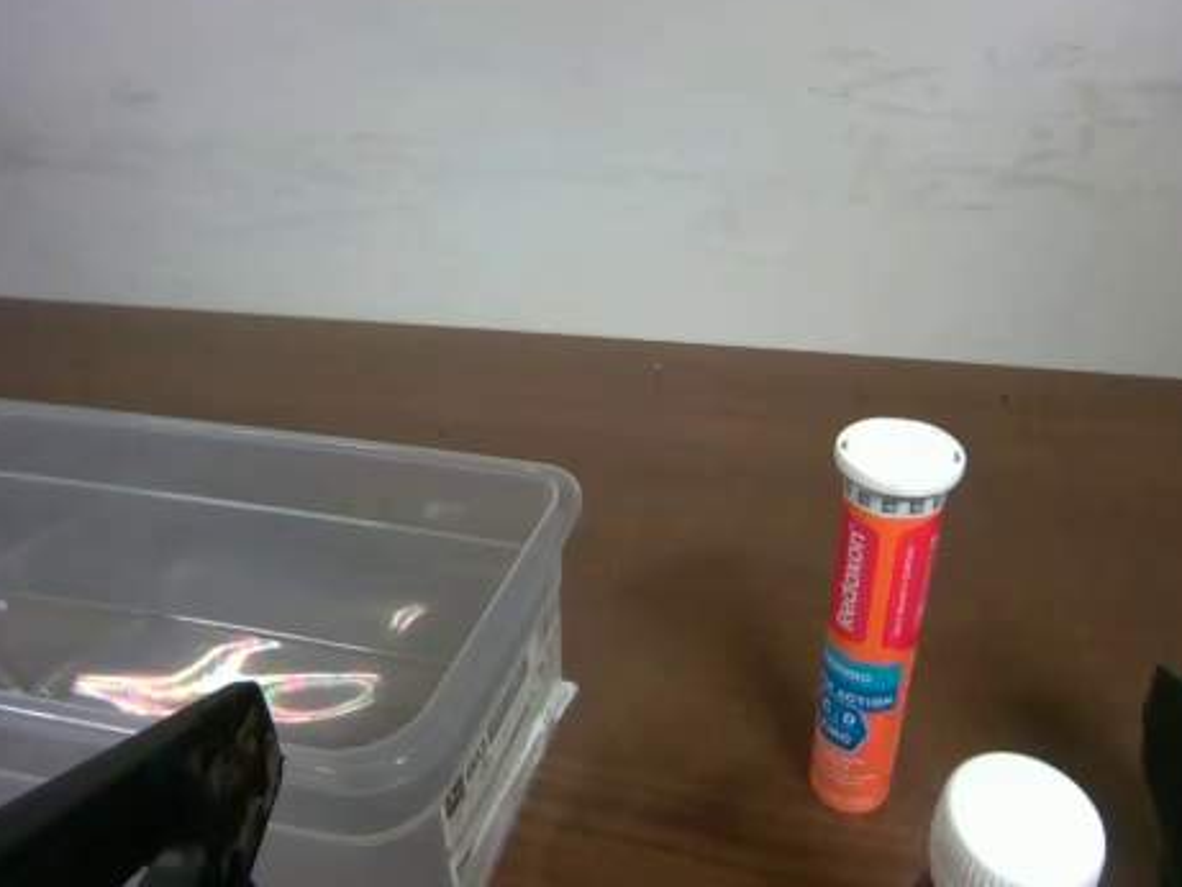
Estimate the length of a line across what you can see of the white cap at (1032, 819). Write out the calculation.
Real size ≈ 3.0 cm
Opposite edges: (932, 819), (1101, 819)
Size in pixels = 1101 − 932 = 169 px
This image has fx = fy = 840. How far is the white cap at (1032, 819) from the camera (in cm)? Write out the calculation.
Distance from the camera = focal length × real size ÷ size in pixels = 840 × 3.0 ÷ 169 = 14.9 cm
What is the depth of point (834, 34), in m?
0.510
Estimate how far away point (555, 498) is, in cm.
26.7
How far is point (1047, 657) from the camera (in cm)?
34.2
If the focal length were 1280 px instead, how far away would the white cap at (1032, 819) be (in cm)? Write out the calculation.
Distance from the camera = focal length × real size ÷ size in pixels = 1280 × 3.0 ÷ 169 = 22.7 cm
